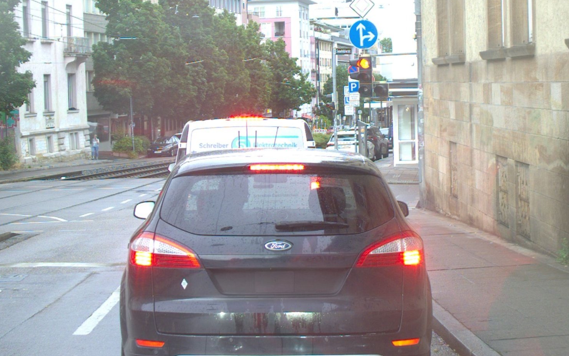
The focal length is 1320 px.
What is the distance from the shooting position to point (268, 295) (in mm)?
6969

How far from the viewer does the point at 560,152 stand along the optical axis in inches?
591

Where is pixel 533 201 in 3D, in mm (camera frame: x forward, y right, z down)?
(17016, 3188, 302)

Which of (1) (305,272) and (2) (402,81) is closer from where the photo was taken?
(1) (305,272)

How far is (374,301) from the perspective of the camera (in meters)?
6.99

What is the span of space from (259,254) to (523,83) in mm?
10869

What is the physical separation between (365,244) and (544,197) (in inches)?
371

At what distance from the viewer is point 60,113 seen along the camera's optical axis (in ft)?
258

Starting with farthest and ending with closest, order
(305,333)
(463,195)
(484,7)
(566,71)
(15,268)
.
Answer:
(463,195), (484,7), (15,268), (566,71), (305,333)

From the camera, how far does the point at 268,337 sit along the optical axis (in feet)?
22.7

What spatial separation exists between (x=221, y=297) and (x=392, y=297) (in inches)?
35.3

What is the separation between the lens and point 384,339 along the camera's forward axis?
23.2ft

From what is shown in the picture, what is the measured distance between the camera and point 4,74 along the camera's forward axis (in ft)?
221

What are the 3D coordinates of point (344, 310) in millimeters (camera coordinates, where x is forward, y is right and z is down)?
(6963, 313, 690)

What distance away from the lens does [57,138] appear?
77858mm

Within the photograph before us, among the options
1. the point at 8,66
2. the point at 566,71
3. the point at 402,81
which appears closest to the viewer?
the point at 566,71

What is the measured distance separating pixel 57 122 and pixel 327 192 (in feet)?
237

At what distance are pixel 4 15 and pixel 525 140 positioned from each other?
52.0 m

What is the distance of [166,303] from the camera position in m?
6.99

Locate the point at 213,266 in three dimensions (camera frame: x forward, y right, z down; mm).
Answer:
(6999, -374, 462)

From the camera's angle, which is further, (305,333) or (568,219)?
(568,219)

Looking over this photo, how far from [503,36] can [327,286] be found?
484 inches

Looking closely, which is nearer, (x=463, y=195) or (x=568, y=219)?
(x=568, y=219)
